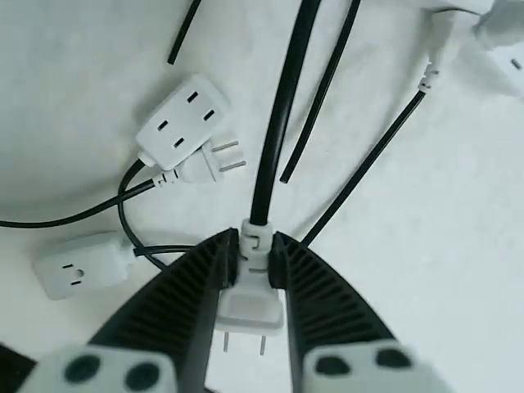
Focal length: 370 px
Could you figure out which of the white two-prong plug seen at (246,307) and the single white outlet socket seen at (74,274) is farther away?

the single white outlet socket

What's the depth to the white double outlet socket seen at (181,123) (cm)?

around 18.7 centimetres

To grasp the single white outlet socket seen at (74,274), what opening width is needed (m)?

around 0.034 metres

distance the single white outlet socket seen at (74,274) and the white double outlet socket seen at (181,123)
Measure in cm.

around 11.1 centimetres

